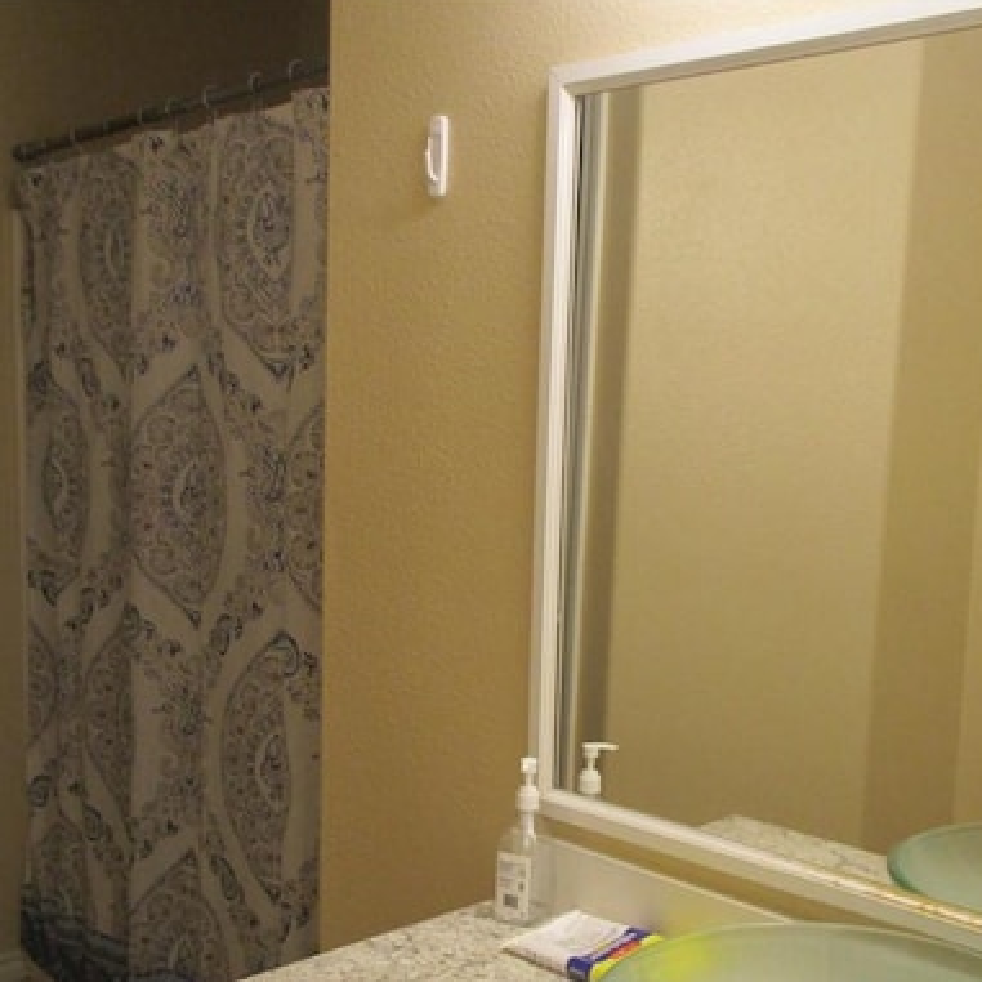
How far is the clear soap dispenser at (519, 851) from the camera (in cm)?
141.8
